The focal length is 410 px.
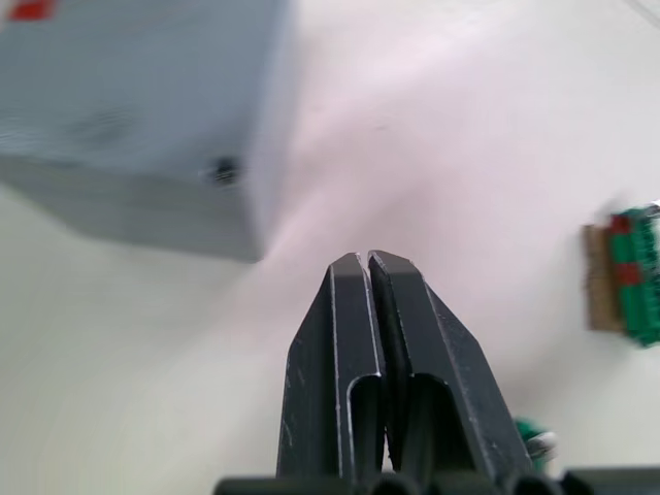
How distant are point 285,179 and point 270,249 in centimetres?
2.7

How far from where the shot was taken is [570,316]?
0.463 ft

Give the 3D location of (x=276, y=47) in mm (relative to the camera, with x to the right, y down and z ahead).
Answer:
(-14, -51, 104)

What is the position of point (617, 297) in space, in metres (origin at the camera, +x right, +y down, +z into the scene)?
(0.103, 0.019, 0.143)

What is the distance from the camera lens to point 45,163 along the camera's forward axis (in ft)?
0.29

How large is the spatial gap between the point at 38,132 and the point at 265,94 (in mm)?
51

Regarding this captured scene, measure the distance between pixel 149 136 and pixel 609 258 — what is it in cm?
15.8

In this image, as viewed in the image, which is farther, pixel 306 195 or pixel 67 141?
pixel 306 195

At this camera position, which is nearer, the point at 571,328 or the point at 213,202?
the point at 213,202

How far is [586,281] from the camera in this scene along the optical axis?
0.15m

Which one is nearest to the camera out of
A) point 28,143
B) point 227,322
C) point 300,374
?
point 300,374

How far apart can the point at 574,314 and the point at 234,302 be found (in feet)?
0.39

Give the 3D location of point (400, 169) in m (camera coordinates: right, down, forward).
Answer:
(0.027, -0.029, 0.155)

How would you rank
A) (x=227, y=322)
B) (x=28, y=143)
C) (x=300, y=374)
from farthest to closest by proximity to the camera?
(x=227, y=322) → (x=28, y=143) → (x=300, y=374)

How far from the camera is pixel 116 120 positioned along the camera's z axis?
91 mm

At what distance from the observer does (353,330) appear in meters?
0.07

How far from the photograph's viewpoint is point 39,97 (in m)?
0.09

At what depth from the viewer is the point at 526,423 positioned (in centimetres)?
12.1

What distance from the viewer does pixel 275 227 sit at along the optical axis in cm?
14.4

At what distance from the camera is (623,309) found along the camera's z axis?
0.459ft

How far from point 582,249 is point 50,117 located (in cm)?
17.1

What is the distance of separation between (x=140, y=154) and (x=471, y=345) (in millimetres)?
78

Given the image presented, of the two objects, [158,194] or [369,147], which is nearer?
[158,194]
